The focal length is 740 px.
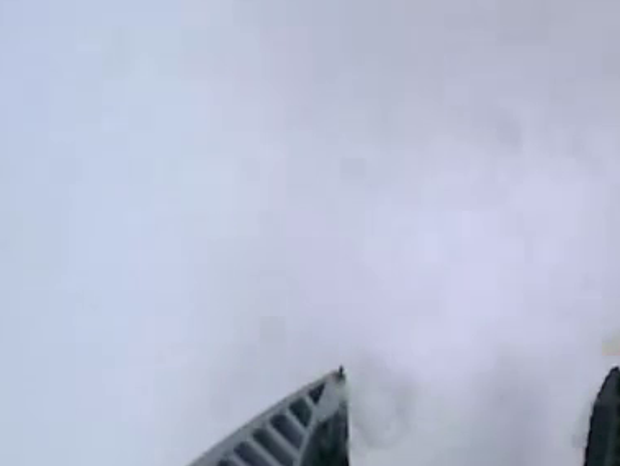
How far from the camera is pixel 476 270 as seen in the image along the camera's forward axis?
0.551 feet

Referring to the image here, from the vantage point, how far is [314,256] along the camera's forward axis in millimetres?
198

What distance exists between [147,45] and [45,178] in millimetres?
67

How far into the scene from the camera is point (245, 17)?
0.21m

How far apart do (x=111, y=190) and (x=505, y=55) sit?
142 mm

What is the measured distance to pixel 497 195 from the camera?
0.17 meters

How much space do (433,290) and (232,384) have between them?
0.07 m

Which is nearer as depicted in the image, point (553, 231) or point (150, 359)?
point (553, 231)

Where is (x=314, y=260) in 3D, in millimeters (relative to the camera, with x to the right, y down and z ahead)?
(1, 7, 198)

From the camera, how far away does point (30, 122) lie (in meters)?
0.28

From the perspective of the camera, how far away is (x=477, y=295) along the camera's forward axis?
0.550ft

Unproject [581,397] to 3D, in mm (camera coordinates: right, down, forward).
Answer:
(58, 35, 152)

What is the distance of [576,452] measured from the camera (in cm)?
15.2

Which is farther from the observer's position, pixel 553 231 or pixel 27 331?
pixel 27 331

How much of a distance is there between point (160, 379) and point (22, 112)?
0.12m

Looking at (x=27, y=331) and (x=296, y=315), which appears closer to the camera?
(x=296, y=315)

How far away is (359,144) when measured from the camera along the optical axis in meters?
0.19

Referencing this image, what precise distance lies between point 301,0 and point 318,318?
84 mm

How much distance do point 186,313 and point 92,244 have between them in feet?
0.16

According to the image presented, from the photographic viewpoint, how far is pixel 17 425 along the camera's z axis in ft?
0.93

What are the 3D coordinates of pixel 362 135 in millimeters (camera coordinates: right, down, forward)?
(13, -24, 189)
